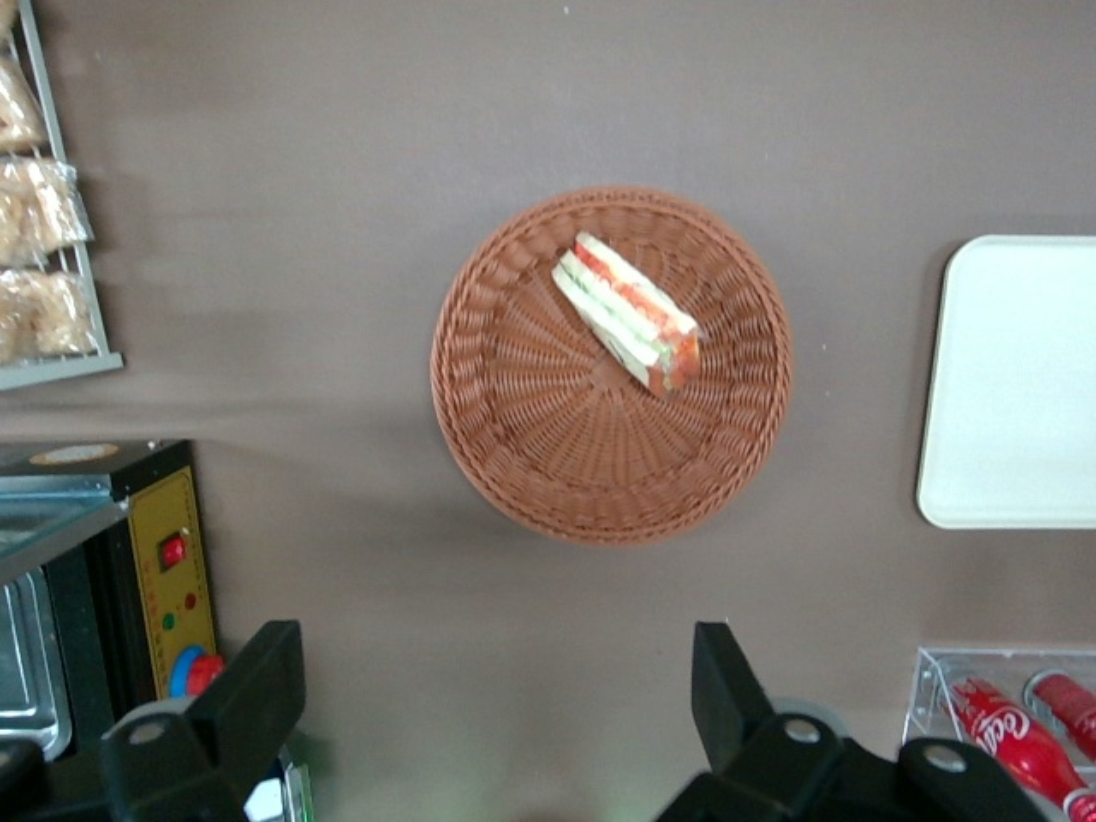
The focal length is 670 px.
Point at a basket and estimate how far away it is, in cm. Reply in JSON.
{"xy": [514, 451], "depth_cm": 58.8}
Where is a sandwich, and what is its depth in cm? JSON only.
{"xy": [625, 312], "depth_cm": 49.0}
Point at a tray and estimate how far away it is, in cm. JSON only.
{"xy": [1019, 377], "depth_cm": 59.8}
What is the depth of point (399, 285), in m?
0.578
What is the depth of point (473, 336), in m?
0.557
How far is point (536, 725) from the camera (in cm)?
66.7
